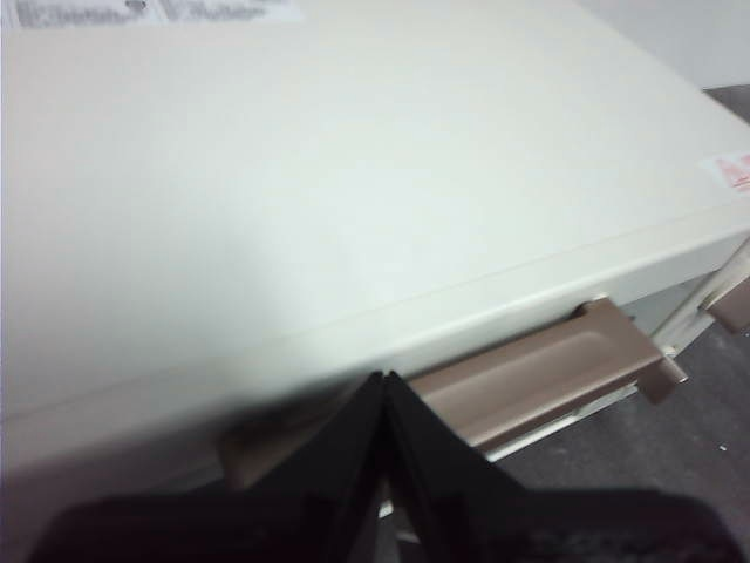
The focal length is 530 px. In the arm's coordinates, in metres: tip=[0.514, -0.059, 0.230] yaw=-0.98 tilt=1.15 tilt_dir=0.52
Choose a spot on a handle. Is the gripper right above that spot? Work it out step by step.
Handle: pixel (527, 374)
Where the gripper would land: (387, 413)
Offset right in the image: about 0.042 m
Offset up in the image: about 0.022 m
Image right, in the arm's axes = (cos(yaw), sin(yaw)) = (cos(-0.98), sin(-0.98)) = (0.557, -0.830)
Image up, in the arm's axes = (-sin(yaw), cos(yaw)) = (0.830, 0.557)
Move = offset right * image right + offset up * image up = 0.042 * (0.557, -0.830) + 0.022 * (0.830, 0.557) = (0.042, -0.023) m
Target = tip + move = (0.514, -0.059) + (0.042, -0.023) = (0.556, -0.082) m
Distance to move = sqrt(0.042^2 + (-0.023)^2) = 0.048 m
Lined up (within 0.02 m)? 0.048 >= 0.02, so no
